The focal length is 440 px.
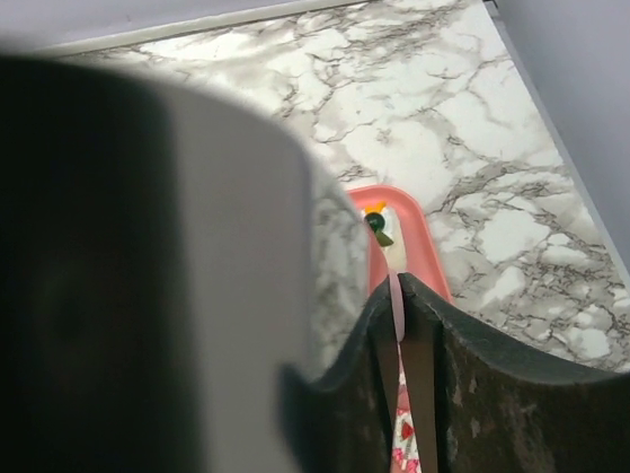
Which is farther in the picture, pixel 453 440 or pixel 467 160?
pixel 467 160

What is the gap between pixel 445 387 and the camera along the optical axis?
0.278 feet

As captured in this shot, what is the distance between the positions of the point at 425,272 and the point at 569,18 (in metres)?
0.27

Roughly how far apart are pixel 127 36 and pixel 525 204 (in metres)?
0.41

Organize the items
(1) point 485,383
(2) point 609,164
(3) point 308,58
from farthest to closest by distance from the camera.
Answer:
(3) point 308,58
(2) point 609,164
(1) point 485,383

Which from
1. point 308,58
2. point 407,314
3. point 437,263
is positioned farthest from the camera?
point 308,58

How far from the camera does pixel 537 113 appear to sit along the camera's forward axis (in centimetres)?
38.9

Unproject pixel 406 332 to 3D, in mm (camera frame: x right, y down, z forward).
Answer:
(26, 27, 126)

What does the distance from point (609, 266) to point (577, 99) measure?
15.5 cm

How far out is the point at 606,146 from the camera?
0.36 m

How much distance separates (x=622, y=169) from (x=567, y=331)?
0.15 metres

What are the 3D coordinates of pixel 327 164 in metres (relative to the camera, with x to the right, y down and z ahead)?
(0.011, -0.062, 0.377)

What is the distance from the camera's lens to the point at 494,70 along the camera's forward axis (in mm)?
408

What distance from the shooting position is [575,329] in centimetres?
32.1

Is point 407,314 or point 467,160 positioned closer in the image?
point 407,314

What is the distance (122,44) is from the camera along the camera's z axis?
43.2 centimetres

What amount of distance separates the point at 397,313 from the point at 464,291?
0.715 ft

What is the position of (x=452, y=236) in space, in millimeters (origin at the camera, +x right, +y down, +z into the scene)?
(109, 0, 350)

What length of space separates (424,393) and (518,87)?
0.38m

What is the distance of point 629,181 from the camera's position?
1.148 ft

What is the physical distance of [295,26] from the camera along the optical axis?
17.11 inches

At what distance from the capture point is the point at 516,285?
0.33 metres

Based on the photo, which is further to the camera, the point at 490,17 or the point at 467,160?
the point at 490,17
